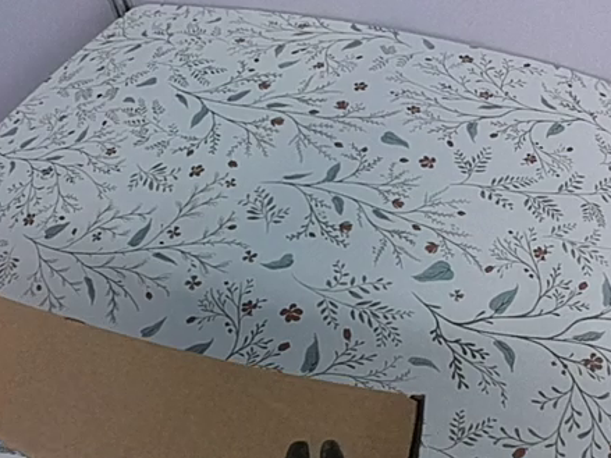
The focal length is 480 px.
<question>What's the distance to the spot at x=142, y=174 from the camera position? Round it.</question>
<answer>50 centimetres</answer>
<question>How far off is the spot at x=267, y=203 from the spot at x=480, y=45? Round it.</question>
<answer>36 centimetres</answer>
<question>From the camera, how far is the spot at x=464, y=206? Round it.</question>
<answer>41 centimetres</answer>
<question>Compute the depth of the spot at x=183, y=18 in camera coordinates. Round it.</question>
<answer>71 centimetres</answer>
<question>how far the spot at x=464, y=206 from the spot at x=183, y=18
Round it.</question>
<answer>56 centimetres</answer>
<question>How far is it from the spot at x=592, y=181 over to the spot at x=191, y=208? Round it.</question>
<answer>40 centimetres</answer>
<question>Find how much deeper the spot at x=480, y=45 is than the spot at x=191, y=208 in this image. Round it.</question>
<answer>11 centimetres</answer>
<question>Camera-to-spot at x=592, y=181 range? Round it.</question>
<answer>41 centimetres</answer>
